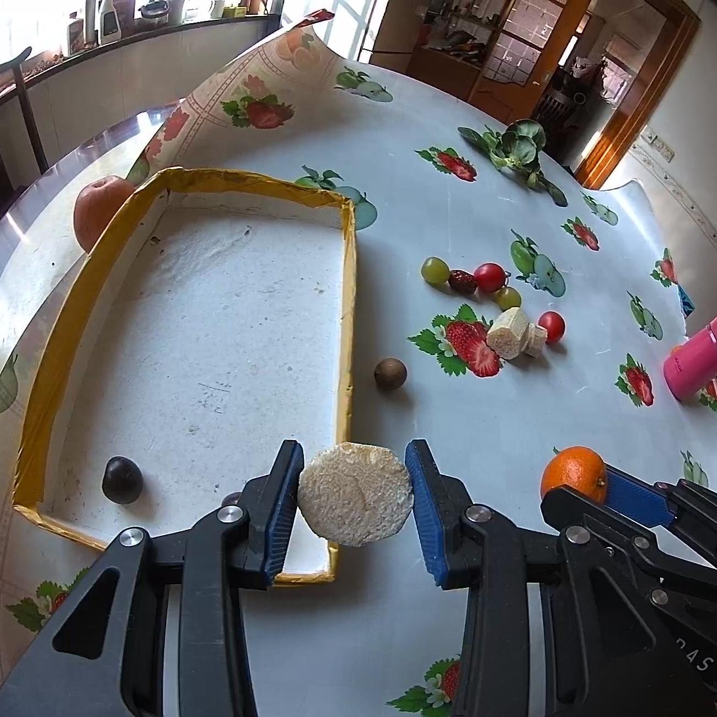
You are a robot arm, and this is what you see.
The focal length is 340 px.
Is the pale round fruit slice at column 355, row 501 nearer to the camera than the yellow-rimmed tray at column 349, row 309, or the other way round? The pale round fruit slice is closest.
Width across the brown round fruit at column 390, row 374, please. Best guess: 0.022 m.
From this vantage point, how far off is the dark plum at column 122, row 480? It's about 0.146 m away.
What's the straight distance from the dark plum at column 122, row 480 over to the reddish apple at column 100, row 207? That's roughly 0.213 m.
